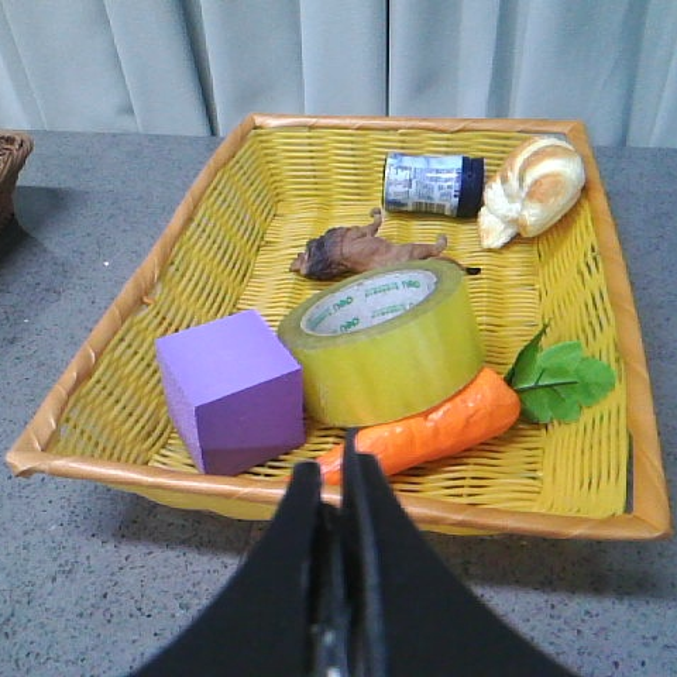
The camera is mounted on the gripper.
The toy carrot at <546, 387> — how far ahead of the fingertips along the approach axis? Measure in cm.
25 centimeters.
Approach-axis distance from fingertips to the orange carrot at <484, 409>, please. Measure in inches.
9 inches.
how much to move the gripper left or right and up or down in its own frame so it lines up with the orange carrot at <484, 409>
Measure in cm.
Right 8 centimeters, then down 10 centimeters.
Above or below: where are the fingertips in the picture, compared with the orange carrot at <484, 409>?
Below.
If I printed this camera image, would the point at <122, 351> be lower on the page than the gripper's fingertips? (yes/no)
No.
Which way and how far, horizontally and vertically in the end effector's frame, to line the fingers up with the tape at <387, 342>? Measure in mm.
Right 26 millimeters, then down 58 millimeters.
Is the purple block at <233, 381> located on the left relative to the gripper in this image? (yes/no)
Yes.
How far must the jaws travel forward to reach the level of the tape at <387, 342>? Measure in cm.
22 centimeters.
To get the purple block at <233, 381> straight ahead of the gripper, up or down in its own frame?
Down.
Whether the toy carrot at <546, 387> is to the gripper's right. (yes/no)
Yes.
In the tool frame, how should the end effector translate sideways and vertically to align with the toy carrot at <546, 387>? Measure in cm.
Right 12 centimeters, then down 10 centimeters.
